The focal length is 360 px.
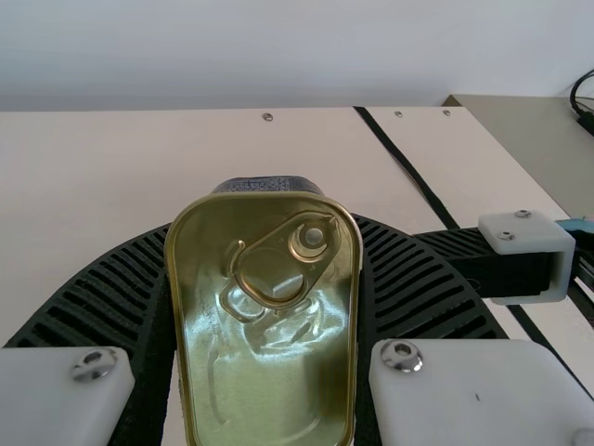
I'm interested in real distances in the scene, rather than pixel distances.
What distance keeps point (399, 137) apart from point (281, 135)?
0.219 m

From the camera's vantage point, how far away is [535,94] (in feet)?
3.381

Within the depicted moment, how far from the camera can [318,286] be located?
0.338 feet

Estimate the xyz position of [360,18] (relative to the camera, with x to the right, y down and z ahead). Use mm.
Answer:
(90, -282, 509)

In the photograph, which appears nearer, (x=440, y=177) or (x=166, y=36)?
(x=166, y=36)

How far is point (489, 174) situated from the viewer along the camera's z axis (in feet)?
2.085

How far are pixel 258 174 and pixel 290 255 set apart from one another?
0.325 meters

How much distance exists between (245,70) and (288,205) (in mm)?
441

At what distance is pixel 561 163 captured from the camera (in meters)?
0.835

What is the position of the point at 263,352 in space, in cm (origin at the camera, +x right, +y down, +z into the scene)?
(-1.0, 3.9, 10.5)

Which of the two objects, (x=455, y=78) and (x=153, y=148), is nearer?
(x=153, y=148)

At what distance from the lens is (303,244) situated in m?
0.101

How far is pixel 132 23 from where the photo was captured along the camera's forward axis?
373mm

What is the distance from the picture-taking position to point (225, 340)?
103 mm

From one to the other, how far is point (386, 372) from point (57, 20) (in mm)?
425

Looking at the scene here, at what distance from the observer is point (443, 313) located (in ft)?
0.276

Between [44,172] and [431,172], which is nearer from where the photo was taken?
[44,172]
